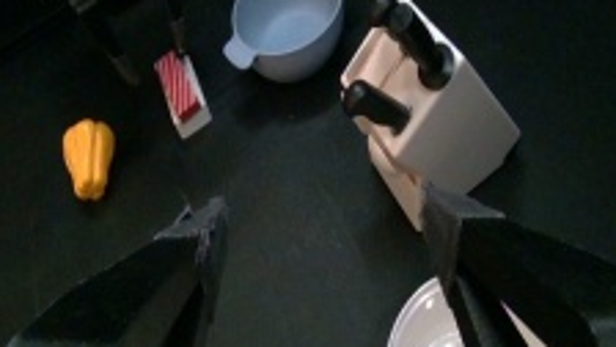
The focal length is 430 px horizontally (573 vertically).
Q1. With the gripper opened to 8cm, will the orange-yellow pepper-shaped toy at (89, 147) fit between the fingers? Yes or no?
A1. yes

